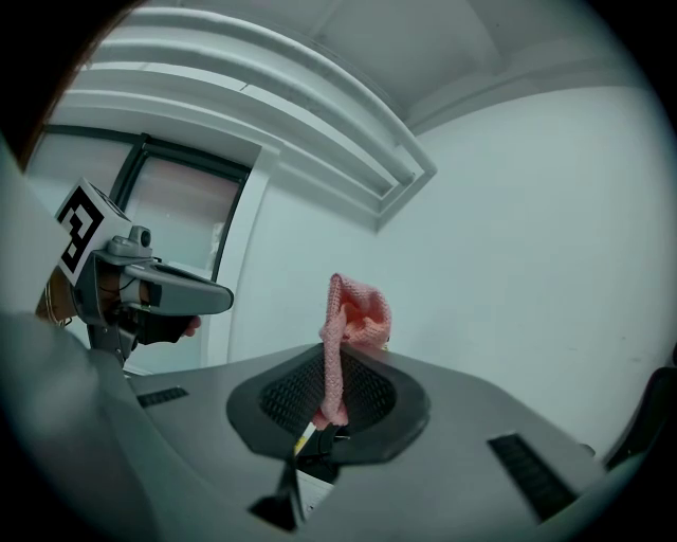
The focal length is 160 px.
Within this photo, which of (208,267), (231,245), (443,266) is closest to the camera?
(231,245)

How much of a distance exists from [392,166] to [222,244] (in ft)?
4.38

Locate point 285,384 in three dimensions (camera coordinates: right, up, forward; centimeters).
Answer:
(-2.4, -5.5, 6.4)

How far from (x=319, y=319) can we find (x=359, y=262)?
1.763 feet

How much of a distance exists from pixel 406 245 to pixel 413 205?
31.2 centimetres

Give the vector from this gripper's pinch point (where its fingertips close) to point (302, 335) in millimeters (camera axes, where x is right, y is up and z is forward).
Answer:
(-219, -399, 909)

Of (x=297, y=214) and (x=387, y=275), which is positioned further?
(x=387, y=275)

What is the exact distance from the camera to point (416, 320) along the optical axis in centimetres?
90.3

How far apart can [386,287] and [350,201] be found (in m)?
0.72

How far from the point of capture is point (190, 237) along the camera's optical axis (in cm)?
85.3

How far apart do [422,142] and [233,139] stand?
1458 millimetres

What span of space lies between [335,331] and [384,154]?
1228 mm

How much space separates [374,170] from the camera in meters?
1.17

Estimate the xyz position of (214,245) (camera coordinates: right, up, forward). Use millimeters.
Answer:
(-832, 157, 936)

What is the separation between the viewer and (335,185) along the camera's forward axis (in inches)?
44.52

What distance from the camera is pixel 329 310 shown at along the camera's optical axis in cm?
10.7

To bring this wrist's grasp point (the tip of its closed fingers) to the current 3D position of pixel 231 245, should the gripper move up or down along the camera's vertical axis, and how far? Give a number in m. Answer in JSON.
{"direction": "up", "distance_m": 0.171}

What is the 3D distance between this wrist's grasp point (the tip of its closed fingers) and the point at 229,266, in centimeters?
83.2

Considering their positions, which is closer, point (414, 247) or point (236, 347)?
point (236, 347)

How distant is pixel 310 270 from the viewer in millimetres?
1042

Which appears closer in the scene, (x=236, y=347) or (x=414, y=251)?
(x=236, y=347)

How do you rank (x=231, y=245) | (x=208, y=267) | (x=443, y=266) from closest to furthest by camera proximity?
(x=231, y=245)
(x=443, y=266)
(x=208, y=267)

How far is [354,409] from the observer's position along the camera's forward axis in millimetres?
78

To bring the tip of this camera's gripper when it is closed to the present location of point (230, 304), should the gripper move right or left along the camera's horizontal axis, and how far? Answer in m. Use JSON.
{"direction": "left", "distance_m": 0.102}

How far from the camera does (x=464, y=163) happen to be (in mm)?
770

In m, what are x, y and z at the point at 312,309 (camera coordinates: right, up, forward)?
(-0.157, -0.284, 1.058)

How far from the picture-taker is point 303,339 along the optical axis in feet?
3.35
